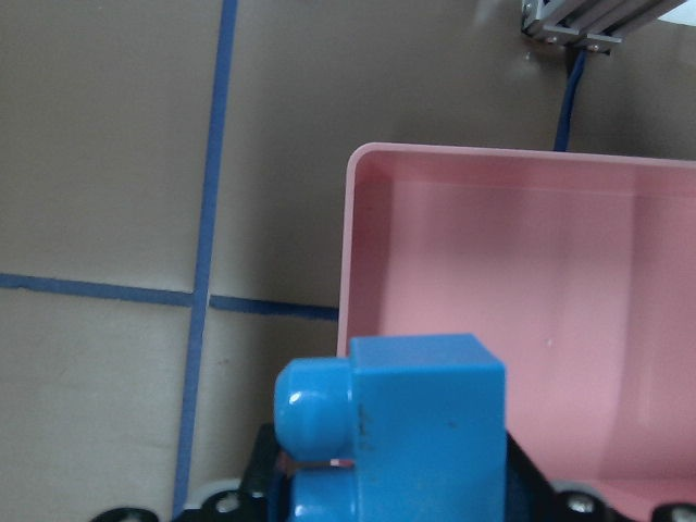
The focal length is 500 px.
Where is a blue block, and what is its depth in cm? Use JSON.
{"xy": [419, 425], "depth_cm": 12.6}
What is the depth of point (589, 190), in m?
0.351
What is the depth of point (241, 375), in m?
0.350
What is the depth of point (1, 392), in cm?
33.9
